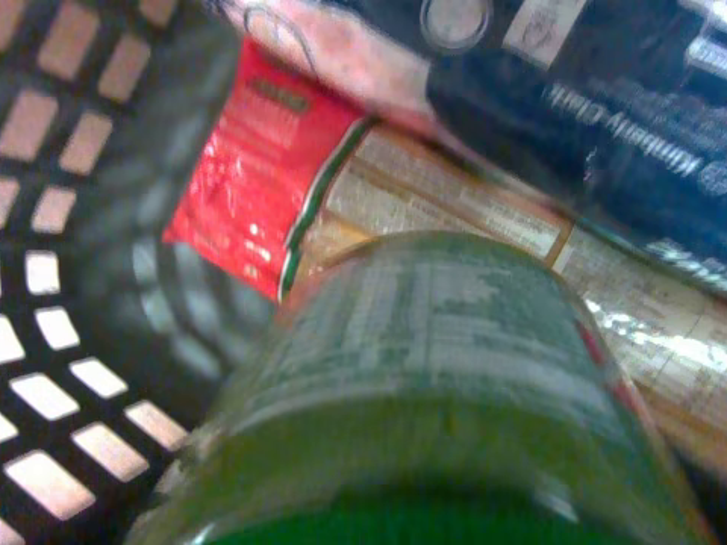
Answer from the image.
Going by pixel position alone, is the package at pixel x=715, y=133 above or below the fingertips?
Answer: Above.
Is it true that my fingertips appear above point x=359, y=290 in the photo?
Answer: No.
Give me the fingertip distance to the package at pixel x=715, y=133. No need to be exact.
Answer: Roughly 0.10 m.
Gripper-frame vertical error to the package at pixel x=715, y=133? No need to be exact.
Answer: 0.05 m up.
